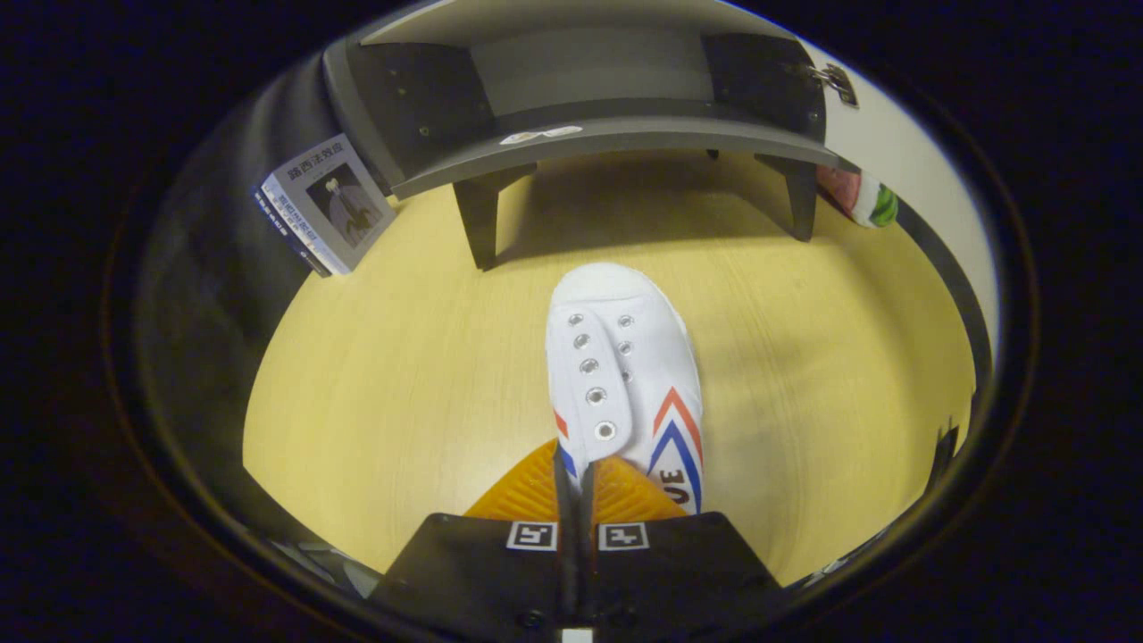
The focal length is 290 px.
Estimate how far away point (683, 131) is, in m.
0.13
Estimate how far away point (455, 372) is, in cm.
20.8
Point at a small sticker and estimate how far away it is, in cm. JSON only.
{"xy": [533, 534], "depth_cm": 6.5}
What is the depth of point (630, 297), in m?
0.16
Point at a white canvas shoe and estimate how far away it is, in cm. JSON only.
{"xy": [625, 391], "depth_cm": 12.9}
